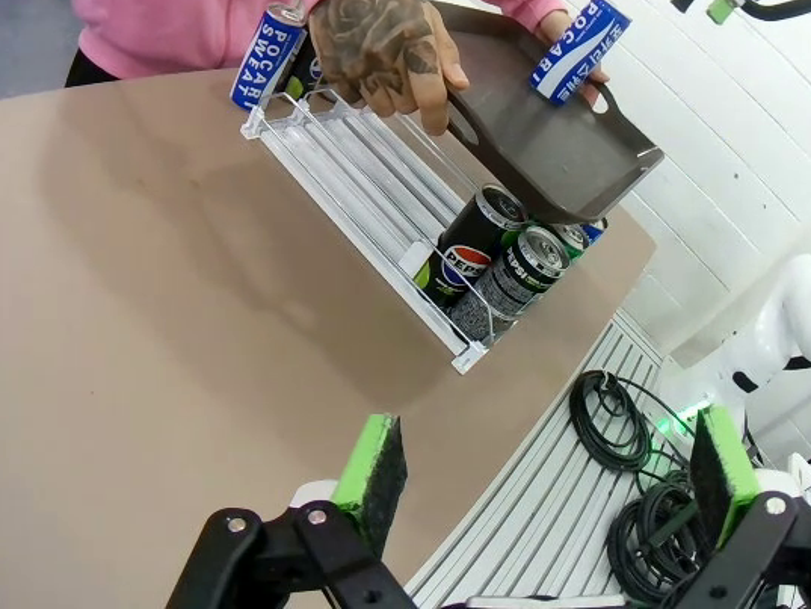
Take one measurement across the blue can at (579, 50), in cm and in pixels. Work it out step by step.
Physical size: about 5.0 cm
Edges: (561, 36), (596, 64)
Size in the image = sqrt((596 - 561)^2 + (64 - 36)^2) = 45 px
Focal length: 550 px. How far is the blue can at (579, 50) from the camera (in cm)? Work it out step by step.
Depth = focal length * physical size / size in the image = 550 * 5.0 / 45 = 61.1 cm
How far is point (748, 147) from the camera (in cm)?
169.1
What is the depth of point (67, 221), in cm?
38.4
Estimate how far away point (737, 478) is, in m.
0.095
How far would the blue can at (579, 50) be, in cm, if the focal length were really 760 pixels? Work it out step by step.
Depth = focal length * physical size / size in the image = 760 * 5.0 / 45 = 84.4 cm
